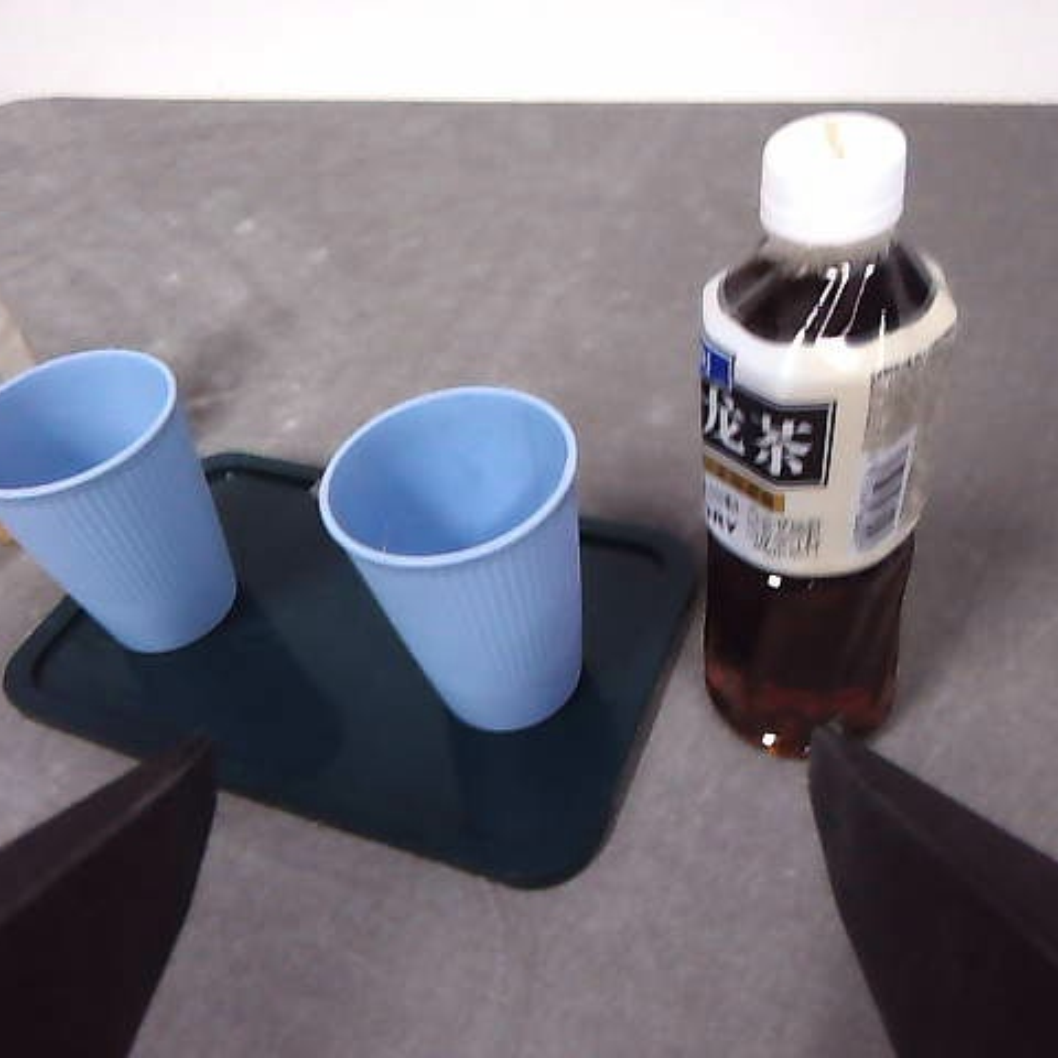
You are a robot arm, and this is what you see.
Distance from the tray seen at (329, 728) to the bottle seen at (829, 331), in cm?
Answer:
24.2 centimetres
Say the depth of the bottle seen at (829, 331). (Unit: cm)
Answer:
22.3 centimetres
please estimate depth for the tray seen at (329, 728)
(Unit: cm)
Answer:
37.9 centimetres
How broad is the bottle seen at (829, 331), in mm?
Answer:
55 millimetres
